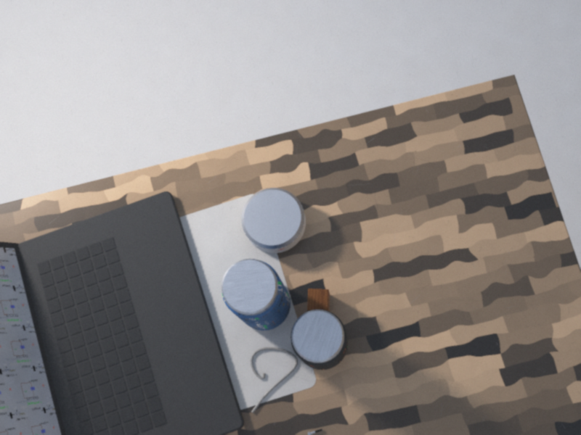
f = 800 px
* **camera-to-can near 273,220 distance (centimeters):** 106.2
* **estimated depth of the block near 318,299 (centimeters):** 102.2
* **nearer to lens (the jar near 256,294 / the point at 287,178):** jar near 256,294
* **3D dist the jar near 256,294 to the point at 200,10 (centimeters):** 141.1
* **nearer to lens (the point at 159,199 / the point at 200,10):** point at 159,199
